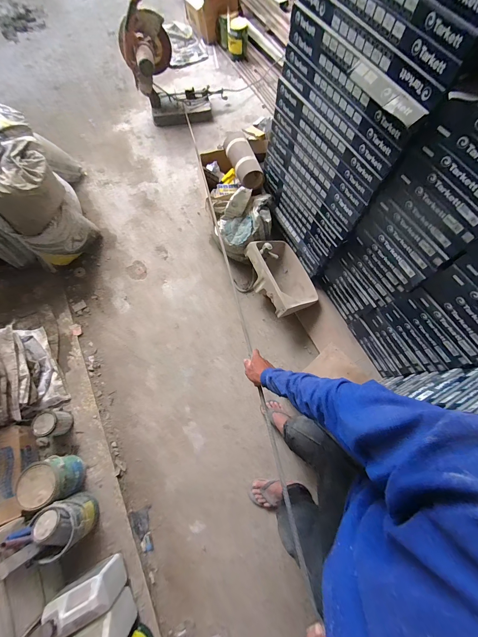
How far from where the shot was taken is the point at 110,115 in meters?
2.116

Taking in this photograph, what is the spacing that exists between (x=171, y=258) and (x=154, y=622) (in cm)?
172.3

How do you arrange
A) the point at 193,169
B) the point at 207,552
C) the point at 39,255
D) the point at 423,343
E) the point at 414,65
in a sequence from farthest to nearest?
the point at 193,169, the point at 39,255, the point at 207,552, the point at 423,343, the point at 414,65

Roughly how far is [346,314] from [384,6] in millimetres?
1116

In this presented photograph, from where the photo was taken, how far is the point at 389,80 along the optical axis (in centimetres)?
72.6

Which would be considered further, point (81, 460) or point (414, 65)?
point (81, 460)

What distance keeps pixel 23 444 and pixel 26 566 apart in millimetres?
447

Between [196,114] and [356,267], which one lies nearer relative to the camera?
[356,267]

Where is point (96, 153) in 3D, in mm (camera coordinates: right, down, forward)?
(-1070, -1239, 1980)

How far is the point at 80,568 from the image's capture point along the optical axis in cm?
111.8

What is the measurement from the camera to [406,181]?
0.832 meters

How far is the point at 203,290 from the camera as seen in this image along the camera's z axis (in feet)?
5.168

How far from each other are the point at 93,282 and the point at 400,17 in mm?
1670

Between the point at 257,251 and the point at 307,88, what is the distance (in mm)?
665

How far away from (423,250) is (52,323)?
5.766ft

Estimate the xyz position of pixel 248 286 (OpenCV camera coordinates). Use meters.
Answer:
(0.057, -0.192, 1.583)

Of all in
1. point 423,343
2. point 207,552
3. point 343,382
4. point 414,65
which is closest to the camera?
point 343,382

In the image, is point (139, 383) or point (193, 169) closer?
point (139, 383)

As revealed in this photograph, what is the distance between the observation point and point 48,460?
3.581 ft

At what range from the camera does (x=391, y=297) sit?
3.644ft

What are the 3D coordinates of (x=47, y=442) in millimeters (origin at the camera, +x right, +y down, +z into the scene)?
(-910, 590, 1255)

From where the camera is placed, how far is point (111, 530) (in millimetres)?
1163

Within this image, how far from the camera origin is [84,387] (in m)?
1.357
